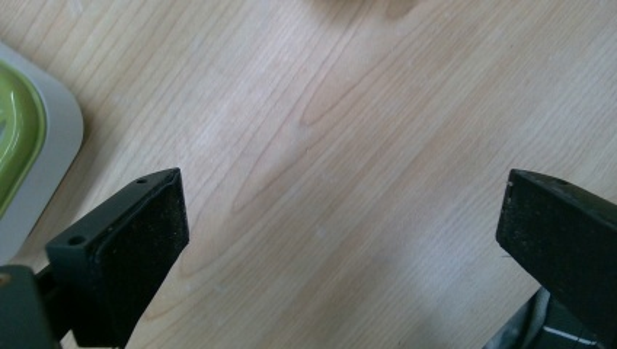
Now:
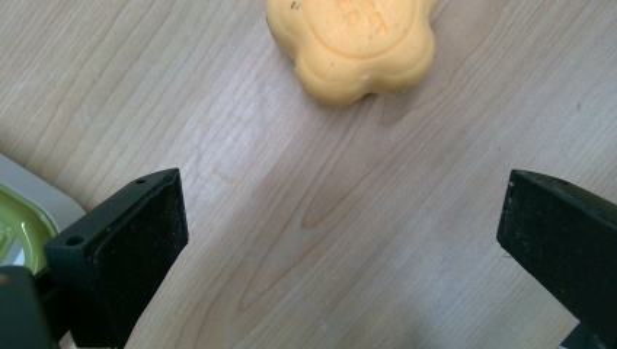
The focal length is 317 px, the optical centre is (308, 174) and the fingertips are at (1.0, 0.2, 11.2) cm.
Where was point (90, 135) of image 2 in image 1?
[82, 26]
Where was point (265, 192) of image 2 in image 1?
[263, 87]
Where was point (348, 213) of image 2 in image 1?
[349, 110]
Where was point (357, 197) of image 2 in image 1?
[359, 93]
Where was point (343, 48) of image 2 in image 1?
out of view
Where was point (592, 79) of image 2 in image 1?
out of view
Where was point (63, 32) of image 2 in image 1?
out of view
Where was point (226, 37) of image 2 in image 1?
out of view
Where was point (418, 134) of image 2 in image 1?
[426, 28]
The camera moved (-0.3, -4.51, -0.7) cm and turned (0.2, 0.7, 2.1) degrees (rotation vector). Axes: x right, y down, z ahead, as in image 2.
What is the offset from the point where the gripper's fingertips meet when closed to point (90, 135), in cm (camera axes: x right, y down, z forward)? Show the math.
In image 1: (82, 26)
Lens distortion: small
Corrected for the turn = (82, 26) rotated by (-0.2, -0.7, -2.1) degrees = (71, 35)
Parallax in y = 35 - 135 = -100 px
Pixels from centre = 35 - 174 = -139 px
Depth = (focal length * move down - pixels from centre * move ahead) / parallax = (317 * (-4.51) - (-139) * (-0.7)) / (-100) = (-1429.67 - 97.3) / (-100) = -1526.97 / (-100) = 15.3 cm
Right of the camera = (x - centre x) * depth / focal length = (90 - 308) * 15.3 / 317 = -10.5 cm
Down from the camera = (y - centre y) * depth / focal length = (135 - 174) * 15.3 / 317 = -1.9 cm
From the fingertips = (right, down, depth) - fingertips = (-10.5, -1.9, 15.3) - (1.0, 0.2, 11.2) = (-11.5, -2.1, 4.1) cm
Would the fingertips close on that exact spot? no
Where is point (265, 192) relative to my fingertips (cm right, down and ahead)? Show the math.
In image 1: (263, 87)
Lens distortion: small
Corrected for the turn = (263, 87) rotated by (-0.2, -0.7, -2.1) degrees = (256, 90)
Parallax in y = 90 - 192 = -102 px
Pixels from centre = 90 - 174 = -84 px
Depth = (focal length * move down - pixels from centre * move ahead) / parallax = (317 * (-4.51) - (-84) * (-0.7)) / (-102) = (-1429.67 - 58.8) / (-102) = -1488.47 / (-102) = 14.6 cm
Right of the camera = (x - centre x) * depth / focal length = (265 - 308) * 14.6 / 317 = -2.0 cm
Down from the camera = (y - centre y) * depth / focal length = (192 - 174) * 14.6 / 317 = 0.8 cm
From the fingertips = (right, down, depth) - fingertips = (-2.0, 0.8, 14.6) - (1.0, 0.2, 11.2) = (-3.0, 0.6, 3.4) cm
Would the fingertips close on that exact spot? no
